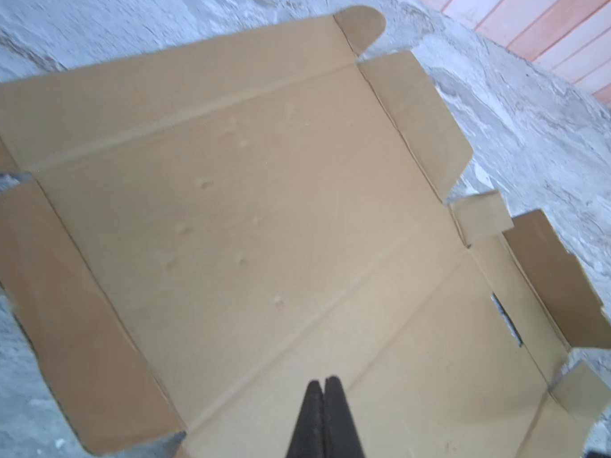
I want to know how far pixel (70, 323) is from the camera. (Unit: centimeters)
Roughly 16.8 centimeters.

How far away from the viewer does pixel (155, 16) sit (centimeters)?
Roughly 22.7 centimeters.

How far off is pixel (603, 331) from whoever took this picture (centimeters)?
Roughly 29.8 centimeters.

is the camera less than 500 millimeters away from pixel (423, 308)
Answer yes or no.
Yes.

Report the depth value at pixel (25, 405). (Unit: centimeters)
Roughly 15.5 centimeters.

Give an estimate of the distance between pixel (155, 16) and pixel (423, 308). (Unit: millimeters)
Roughly 304 millimeters.

